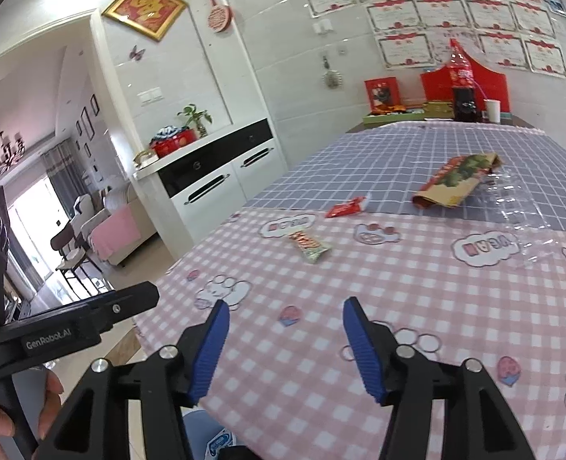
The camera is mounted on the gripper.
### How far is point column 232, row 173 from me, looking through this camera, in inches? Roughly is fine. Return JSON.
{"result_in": 53}

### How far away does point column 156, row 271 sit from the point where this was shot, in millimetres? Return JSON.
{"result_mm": 2019}

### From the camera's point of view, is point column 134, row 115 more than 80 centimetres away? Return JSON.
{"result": true}

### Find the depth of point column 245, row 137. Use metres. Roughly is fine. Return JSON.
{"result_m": 1.42}

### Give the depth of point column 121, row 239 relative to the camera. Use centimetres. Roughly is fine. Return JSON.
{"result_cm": 231}

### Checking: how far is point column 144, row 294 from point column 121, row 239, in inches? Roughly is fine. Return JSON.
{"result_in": 109}

